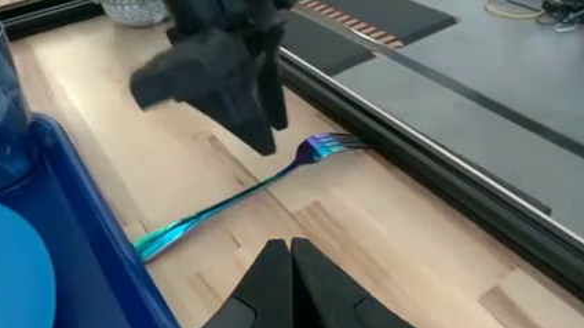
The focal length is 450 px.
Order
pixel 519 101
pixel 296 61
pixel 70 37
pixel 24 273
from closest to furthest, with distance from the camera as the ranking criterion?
1. pixel 24 273
2. pixel 296 61
3. pixel 70 37
4. pixel 519 101

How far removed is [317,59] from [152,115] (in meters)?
1.889

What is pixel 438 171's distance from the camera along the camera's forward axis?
12.90 inches

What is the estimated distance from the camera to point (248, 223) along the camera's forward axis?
11.99 inches

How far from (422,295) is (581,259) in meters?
0.093

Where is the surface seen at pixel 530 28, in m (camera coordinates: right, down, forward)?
(1.178, -0.672, 2.441)

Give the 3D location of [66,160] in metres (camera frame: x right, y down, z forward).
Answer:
(-0.172, -0.003, 0.325)

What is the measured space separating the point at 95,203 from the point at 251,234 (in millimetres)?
107

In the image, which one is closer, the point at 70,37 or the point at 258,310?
the point at 258,310

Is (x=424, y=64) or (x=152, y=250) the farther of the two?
(x=424, y=64)

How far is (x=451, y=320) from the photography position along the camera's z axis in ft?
0.830

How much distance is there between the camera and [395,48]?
2.294 meters

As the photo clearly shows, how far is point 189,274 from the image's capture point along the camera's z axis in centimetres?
27.1

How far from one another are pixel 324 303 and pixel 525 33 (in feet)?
8.722

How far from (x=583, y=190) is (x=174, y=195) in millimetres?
1591

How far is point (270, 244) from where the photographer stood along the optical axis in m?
0.102

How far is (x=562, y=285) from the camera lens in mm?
271

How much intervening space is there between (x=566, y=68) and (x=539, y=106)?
375mm

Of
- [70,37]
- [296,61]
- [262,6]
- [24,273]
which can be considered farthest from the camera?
[70,37]

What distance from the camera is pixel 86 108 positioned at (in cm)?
41.4

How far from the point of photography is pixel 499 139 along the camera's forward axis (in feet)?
5.757

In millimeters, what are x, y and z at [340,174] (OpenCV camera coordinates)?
(35, 8, 344)

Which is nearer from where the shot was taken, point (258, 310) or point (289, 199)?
point (258, 310)
